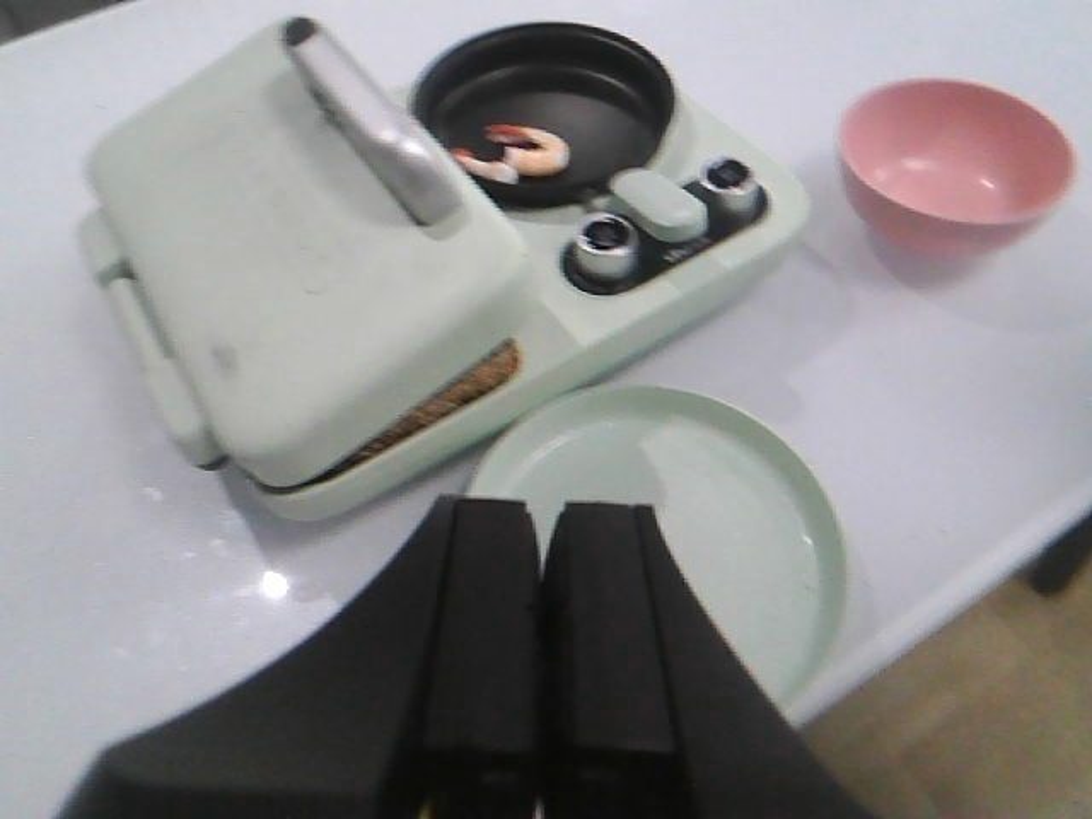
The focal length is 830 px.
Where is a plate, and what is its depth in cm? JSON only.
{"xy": [744, 512], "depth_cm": 42.3}
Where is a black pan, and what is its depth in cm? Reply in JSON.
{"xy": [582, 84], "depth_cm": 57.0}
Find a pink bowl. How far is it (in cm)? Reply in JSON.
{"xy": [952, 166], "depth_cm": 54.9}
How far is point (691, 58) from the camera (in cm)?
68.1
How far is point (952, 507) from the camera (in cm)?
42.6
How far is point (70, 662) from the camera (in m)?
0.406
